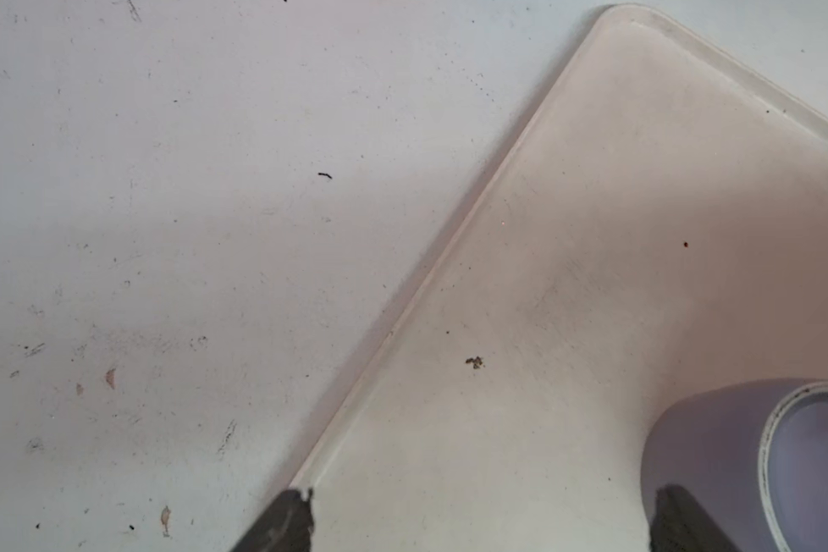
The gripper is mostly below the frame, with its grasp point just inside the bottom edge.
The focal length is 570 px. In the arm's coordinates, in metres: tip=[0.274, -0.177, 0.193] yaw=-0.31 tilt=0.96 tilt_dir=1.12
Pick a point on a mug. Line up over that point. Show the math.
Mug: at (711, 449)
Where the gripper would land: (396, 522)
Error right in the image ≈ 0.122 m
Error up in the image ≈ 0.023 m
Image right, in the arm's axes = (cos(yaw), sin(yaw)) = (cos(-0.31), sin(-0.31)) = (0.952, -0.305)
Image up, in the arm's axes = (-sin(yaw), cos(yaw)) = (0.305, 0.952)
Move = error right * image right + error up * image up = 0.122 * (0.952, -0.305) + 0.023 * (0.305, 0.952) = (0.123, -0.015) m
New position = tip + move = (0.274, -0.177) + (0.123, -0.015) = (0.397, -0.192) m
Length of the move = sqrt(0.123^2 + (-0.015)^2) = 0.124 m
Lined up already (within 0.02 m)? 0.124 >= 0.02, so no
